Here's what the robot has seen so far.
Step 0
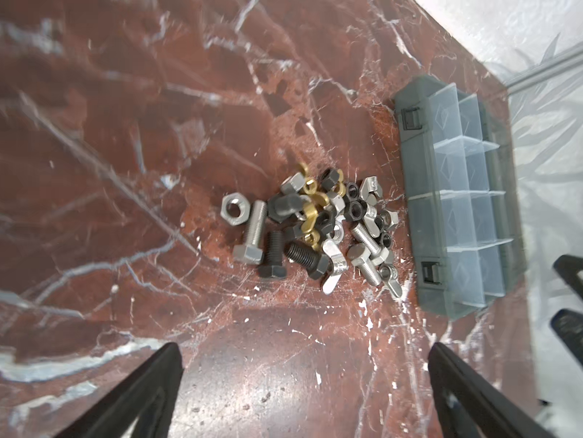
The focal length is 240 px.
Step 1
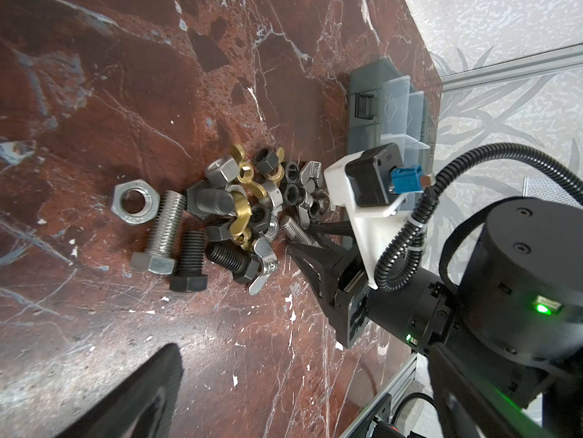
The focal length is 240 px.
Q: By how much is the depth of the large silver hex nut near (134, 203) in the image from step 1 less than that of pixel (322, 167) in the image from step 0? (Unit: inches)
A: 4.4 in
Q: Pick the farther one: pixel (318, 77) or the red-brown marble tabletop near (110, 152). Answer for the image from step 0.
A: pixel (318, 77)
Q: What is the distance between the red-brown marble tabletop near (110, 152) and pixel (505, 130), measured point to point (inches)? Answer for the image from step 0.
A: 29.0 in
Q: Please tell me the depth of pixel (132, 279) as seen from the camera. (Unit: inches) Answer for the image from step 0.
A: 7.0 in
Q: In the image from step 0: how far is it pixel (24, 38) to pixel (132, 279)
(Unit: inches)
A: 6.2 in
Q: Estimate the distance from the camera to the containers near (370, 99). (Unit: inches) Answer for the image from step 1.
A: 11.6 in
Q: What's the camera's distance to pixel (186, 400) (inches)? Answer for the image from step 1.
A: 7.9 in
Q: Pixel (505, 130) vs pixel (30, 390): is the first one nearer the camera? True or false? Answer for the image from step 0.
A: false
